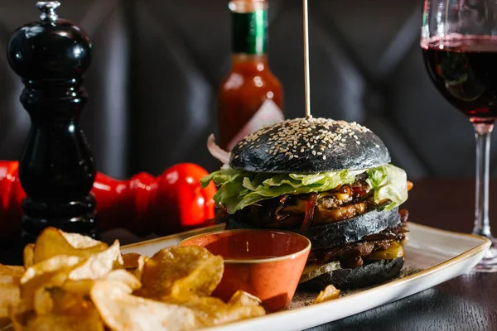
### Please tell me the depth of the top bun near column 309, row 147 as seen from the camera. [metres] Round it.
0.74m

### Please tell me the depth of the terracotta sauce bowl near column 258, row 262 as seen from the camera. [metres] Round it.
0.65m

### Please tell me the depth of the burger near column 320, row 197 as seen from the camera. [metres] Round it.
0.74m

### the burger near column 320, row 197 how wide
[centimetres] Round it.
11cm

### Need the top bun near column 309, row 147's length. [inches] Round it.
4in

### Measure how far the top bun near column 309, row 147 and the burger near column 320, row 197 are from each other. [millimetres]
32mm

